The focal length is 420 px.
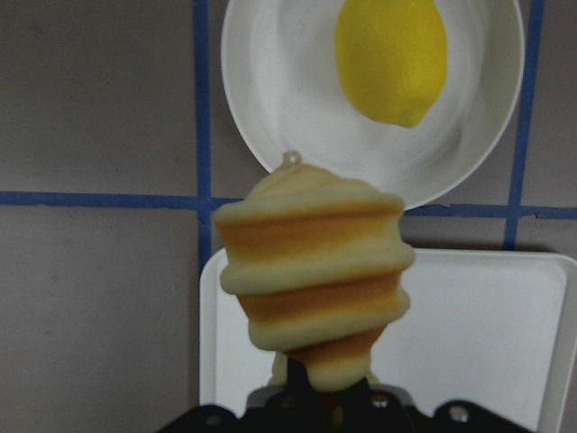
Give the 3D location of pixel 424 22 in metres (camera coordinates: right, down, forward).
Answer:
(0.074, -0.108, 0.232)

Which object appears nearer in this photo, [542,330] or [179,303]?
[179,303]

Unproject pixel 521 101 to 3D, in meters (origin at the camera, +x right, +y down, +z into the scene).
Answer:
(0.171, -0.085, 0.310)

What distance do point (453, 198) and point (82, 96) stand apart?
11.04 inches

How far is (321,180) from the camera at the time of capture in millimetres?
136

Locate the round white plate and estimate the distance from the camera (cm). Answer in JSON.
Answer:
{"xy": [270, 90], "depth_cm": 29.1}

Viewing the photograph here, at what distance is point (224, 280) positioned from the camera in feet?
0.429

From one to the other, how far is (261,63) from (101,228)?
0.167m

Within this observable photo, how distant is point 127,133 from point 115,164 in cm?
2.4

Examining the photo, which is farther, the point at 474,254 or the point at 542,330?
the point at 542,330

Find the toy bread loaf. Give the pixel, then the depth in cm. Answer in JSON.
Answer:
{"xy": [311, 280], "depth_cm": 12.3}

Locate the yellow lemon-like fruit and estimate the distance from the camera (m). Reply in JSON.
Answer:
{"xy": [393, 53], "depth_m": 0.233}

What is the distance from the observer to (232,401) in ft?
1.138

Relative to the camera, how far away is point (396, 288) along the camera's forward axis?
13.1 centimetres

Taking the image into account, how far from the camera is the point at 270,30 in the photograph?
28.1cm

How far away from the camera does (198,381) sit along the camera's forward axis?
34.4 cm

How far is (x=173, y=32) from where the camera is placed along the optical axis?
28.4 centimetres

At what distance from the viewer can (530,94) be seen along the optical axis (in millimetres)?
309

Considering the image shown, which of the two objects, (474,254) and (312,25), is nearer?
(312,25)

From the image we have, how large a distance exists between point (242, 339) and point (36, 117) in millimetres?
221
